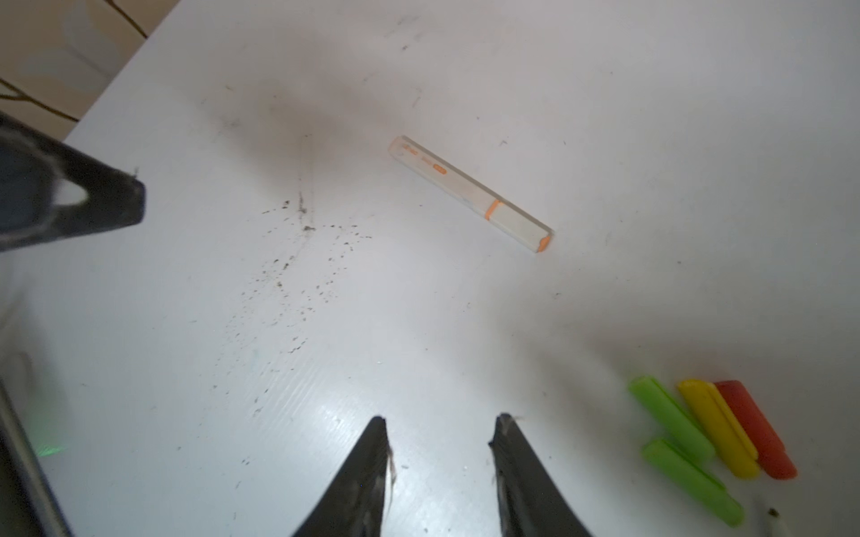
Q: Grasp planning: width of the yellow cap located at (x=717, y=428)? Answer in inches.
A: 0.6 inches
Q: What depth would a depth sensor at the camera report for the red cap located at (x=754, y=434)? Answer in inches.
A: 5.5 inches
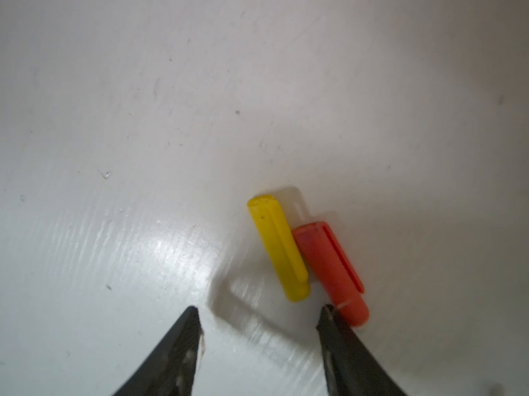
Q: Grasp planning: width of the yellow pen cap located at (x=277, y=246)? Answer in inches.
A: 0.5 inches
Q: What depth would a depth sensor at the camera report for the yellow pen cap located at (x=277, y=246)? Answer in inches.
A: 3.5 inches
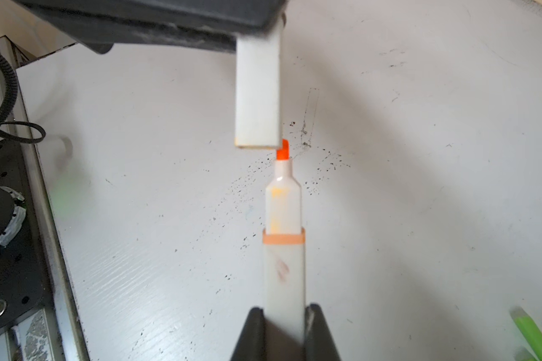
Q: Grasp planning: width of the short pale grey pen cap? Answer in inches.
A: 0.5 inches
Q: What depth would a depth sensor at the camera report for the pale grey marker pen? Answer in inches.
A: 3.2 inches
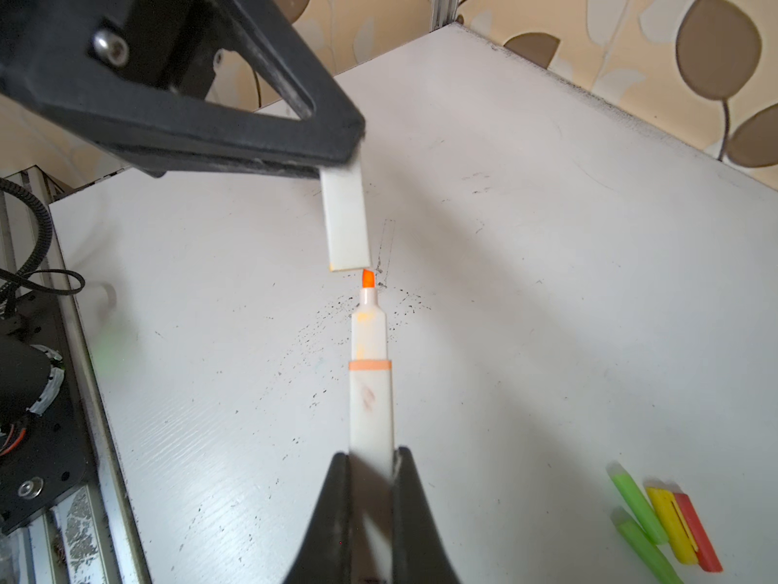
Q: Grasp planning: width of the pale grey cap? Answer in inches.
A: 0.5 inches
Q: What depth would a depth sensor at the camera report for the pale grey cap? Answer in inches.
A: 4.0 inches
